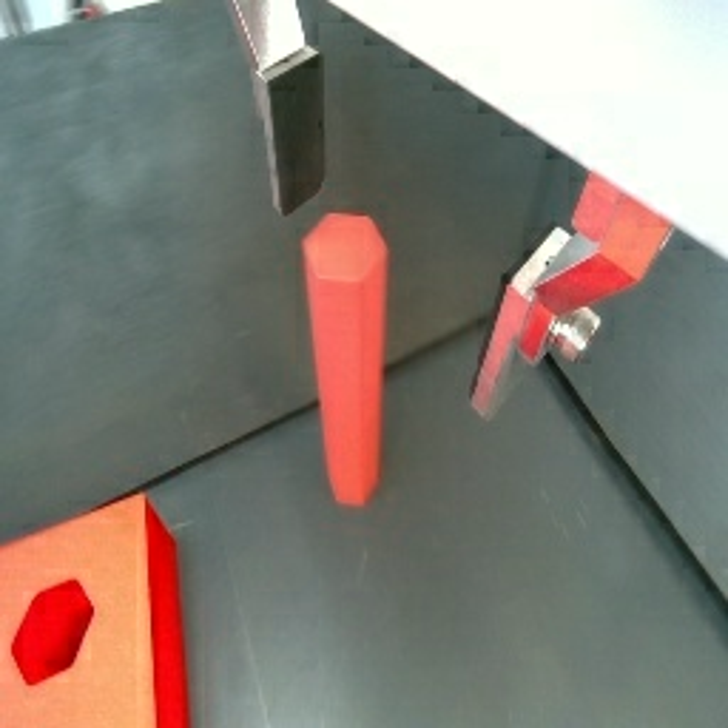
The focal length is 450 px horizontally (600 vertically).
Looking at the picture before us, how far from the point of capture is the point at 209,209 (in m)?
0.28

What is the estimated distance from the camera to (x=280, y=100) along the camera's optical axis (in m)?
0.14

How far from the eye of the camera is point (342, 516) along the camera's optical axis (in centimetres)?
28.3

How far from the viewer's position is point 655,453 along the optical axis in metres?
0.28

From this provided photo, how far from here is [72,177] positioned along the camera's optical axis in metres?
0.26

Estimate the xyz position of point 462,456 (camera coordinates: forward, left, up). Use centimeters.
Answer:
(30.1, -7.2, -4.5)

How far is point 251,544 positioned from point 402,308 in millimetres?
159

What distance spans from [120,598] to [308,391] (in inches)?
5.77

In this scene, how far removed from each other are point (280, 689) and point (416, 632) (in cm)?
7.8

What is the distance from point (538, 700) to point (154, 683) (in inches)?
7.54

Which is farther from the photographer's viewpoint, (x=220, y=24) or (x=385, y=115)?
(x=385, y=115)

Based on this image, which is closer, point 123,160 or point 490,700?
point 490,700

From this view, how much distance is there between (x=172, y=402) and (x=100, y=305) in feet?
0.20

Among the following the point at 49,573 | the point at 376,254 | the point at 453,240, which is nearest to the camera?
the point at 376,254

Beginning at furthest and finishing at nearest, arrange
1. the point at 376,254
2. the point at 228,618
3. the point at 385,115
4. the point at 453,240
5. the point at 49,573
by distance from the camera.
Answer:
the point at 453,240 > the point at 385,115 > the point at 228,618 > the point at 49,573 > the point at 376,254

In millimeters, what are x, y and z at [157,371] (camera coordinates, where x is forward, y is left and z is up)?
(280, 125, -2)

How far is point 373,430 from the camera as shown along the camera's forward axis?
247 millimetres

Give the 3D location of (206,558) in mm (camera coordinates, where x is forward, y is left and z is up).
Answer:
(271, 91, -88)

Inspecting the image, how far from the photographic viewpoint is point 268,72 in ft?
0.45

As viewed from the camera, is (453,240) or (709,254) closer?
(709,254)

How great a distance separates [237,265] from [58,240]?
10.2 cm

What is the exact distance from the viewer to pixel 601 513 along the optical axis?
28.1 cm

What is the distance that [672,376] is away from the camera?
27.5cm
